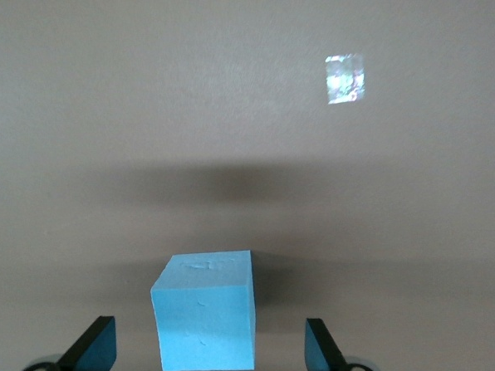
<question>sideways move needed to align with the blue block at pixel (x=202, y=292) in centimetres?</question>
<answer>left: 0.7 centimeters</answer>
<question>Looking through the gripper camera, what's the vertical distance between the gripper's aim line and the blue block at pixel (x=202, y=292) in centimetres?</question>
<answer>up: 0.8 centimeters</answer>
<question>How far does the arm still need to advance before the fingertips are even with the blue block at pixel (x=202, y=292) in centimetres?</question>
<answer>2.4 centimeters</answer>
